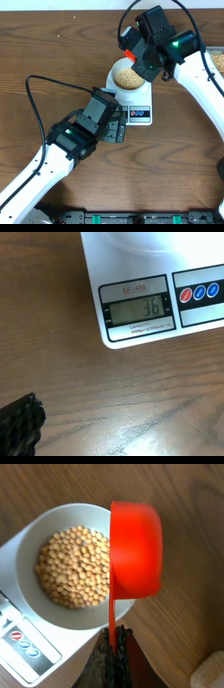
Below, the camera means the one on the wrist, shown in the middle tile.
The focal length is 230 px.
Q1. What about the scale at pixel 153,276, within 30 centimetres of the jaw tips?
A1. yep

